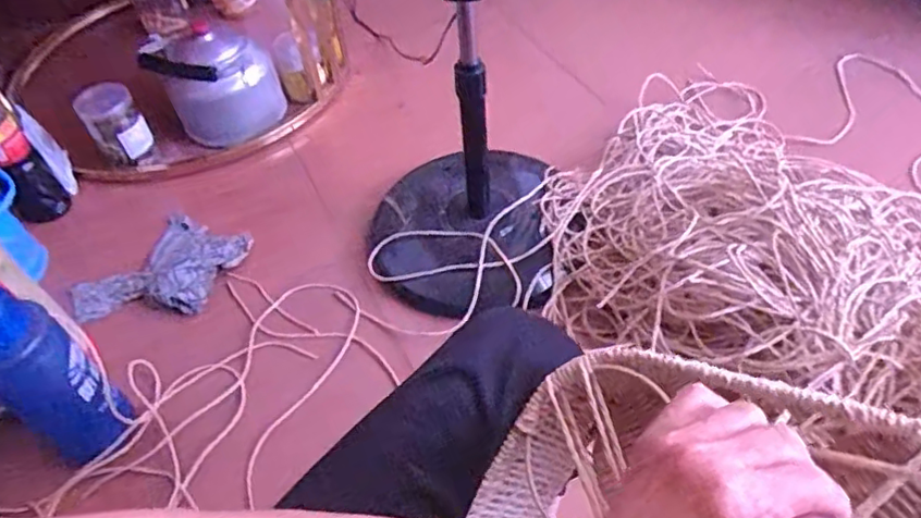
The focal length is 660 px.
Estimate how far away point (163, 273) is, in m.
1.095
